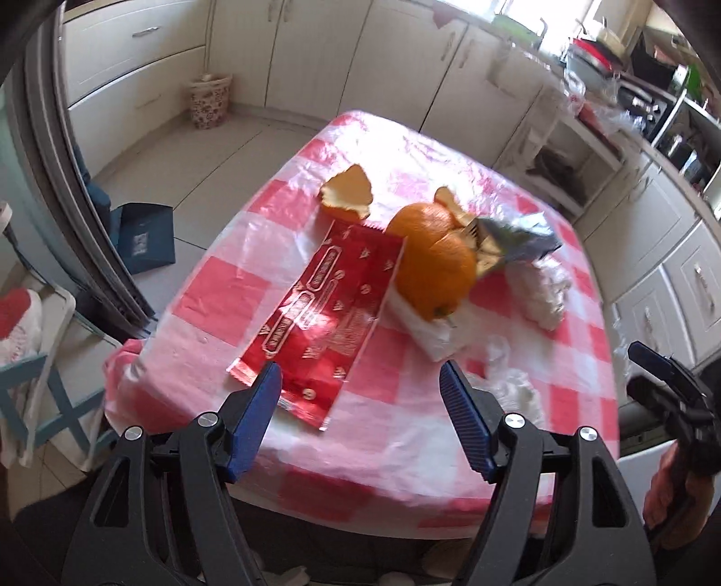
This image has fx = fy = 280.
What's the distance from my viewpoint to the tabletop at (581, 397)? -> Roughly 21.7 cm.
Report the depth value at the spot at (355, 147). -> Looks like 33.6 cm.
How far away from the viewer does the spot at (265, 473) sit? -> 12.9 cm or so.
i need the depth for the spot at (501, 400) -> It's 17.7 cm away.
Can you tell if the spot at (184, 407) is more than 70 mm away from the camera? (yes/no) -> Yes.
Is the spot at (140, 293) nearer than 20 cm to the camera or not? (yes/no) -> No.
